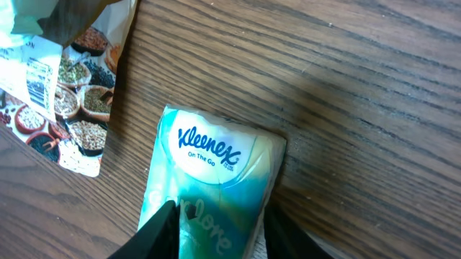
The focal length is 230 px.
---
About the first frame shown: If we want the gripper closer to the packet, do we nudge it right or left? left
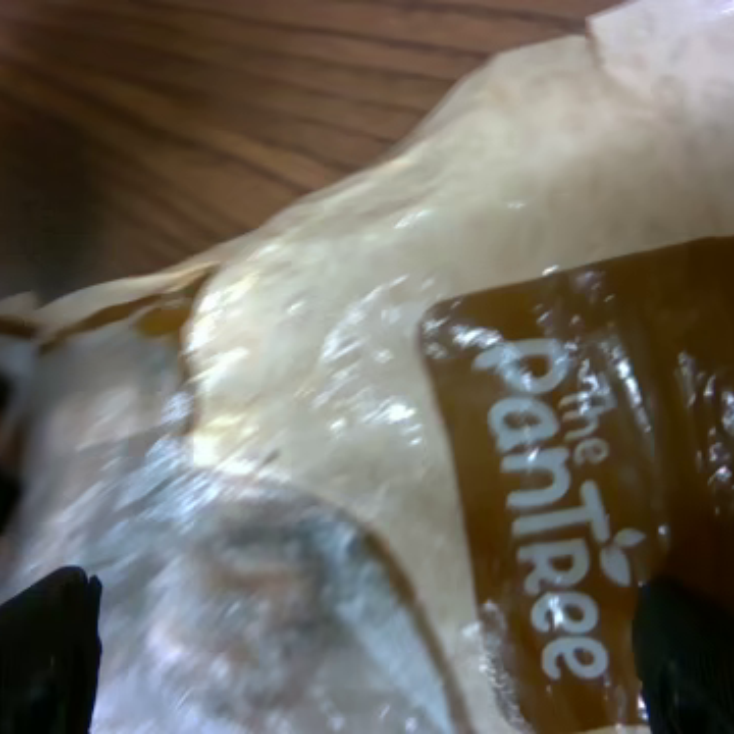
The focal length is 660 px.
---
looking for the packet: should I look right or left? right
